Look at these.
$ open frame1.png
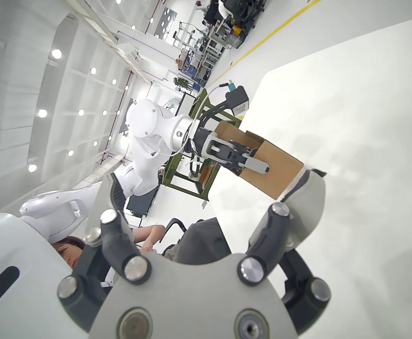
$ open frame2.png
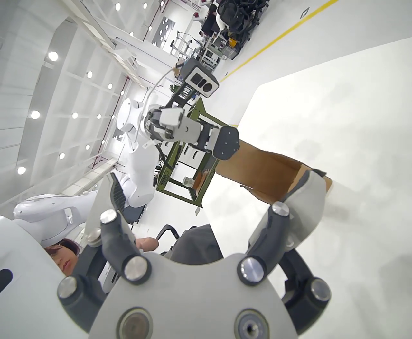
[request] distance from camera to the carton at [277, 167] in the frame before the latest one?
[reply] ~0.9 feet
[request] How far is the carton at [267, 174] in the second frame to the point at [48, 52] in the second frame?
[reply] ~18.6 feet
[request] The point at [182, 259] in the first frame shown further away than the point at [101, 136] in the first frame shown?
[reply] No
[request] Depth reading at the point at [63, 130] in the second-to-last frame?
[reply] ~14.2 feet
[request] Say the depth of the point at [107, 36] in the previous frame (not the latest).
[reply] ~13.1 feet
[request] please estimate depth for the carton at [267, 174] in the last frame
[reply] ~1.0 feet
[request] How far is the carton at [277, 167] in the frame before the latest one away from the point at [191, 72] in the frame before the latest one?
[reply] ~17.8 feet
